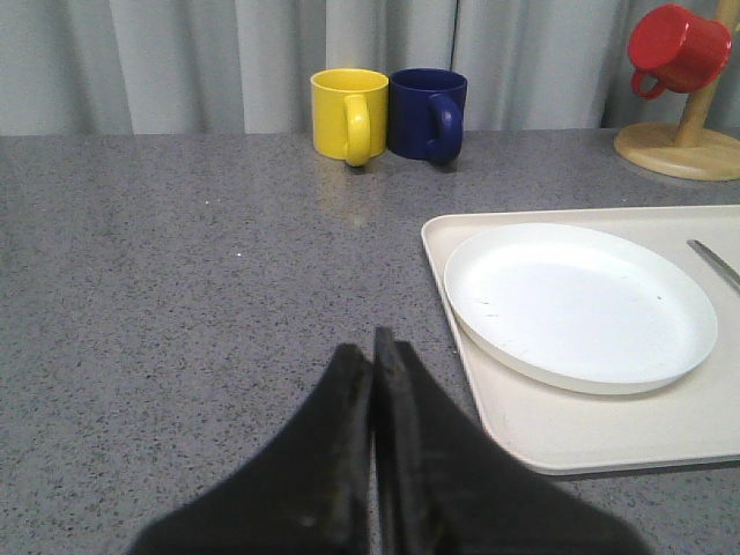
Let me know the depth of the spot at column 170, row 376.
about 0.359 m
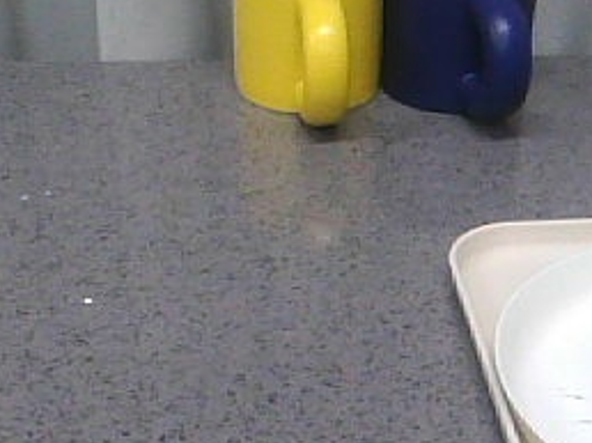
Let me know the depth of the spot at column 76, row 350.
about 0.450 m
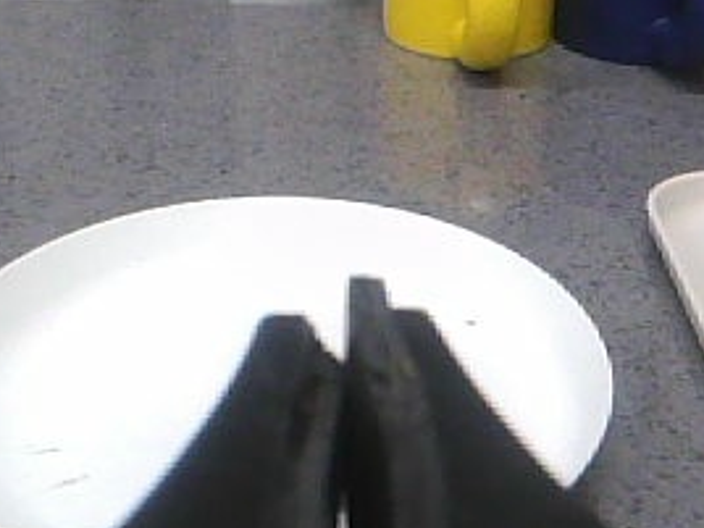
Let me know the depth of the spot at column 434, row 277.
about 0.419 m
